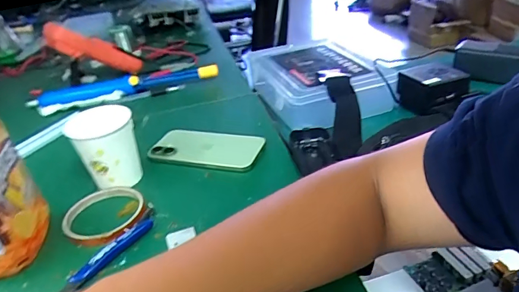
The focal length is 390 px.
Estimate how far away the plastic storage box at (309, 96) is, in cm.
62.7
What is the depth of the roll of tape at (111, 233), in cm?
42.7
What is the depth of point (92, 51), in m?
0.725
